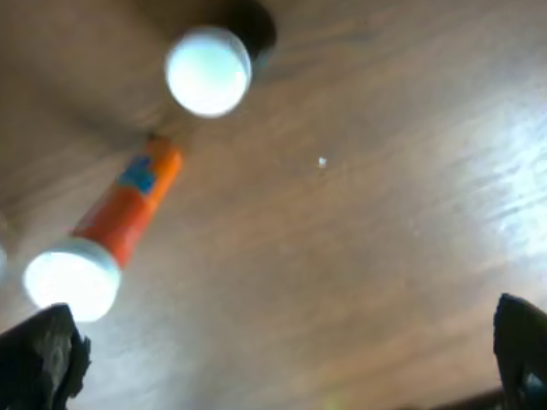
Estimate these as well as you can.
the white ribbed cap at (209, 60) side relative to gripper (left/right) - left
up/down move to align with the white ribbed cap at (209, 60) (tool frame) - 0.038 metres up
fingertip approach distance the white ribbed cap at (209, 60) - 0.090 metres
